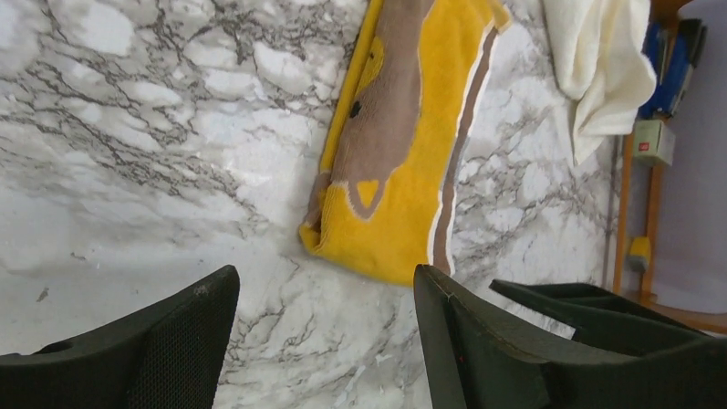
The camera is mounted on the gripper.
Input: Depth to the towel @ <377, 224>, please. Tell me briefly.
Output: Somewhere near 25.8 centimetres.
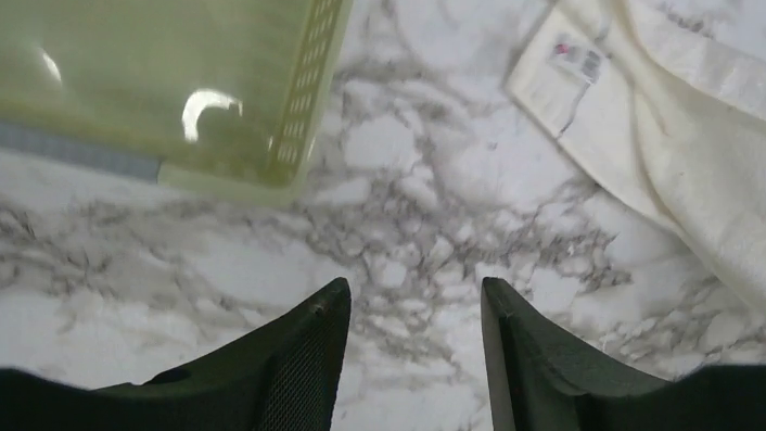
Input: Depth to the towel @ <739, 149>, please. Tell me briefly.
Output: Somewhere near 40.8 centimetres.
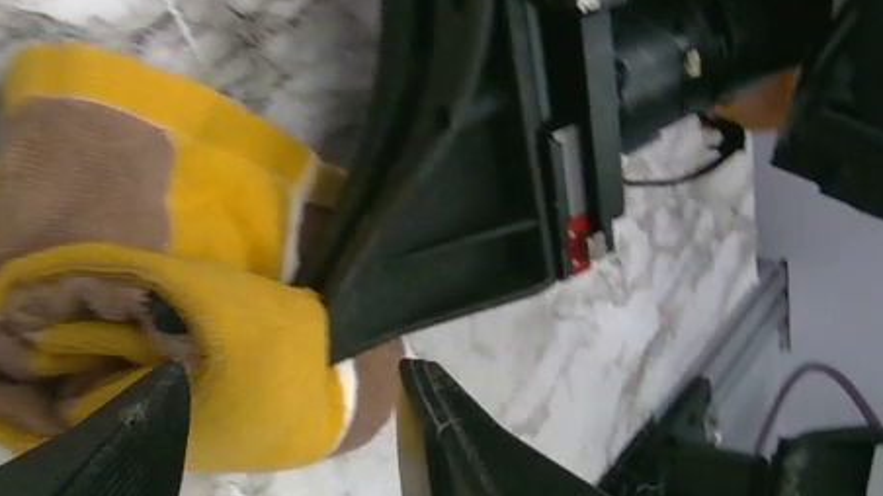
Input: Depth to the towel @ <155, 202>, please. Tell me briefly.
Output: Somewhere near 21.3 centimetres.
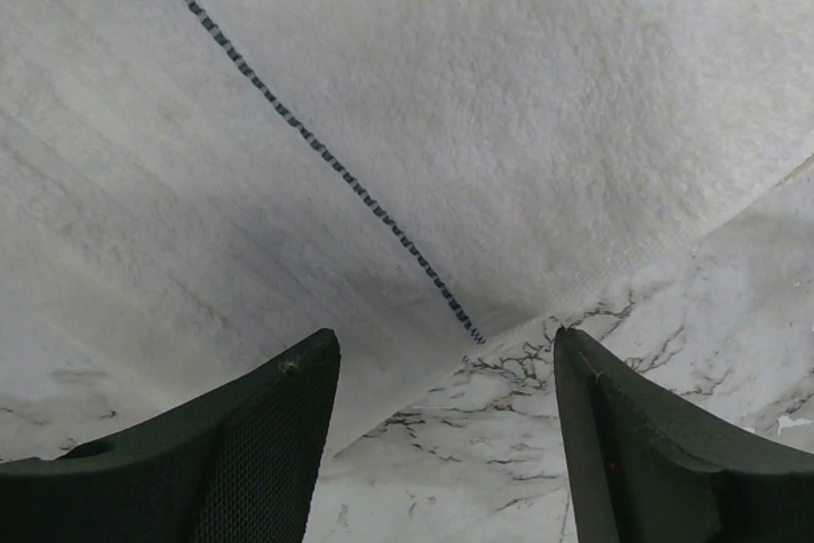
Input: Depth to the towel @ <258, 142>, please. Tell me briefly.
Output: Somewhere near 13.8 centimetres.
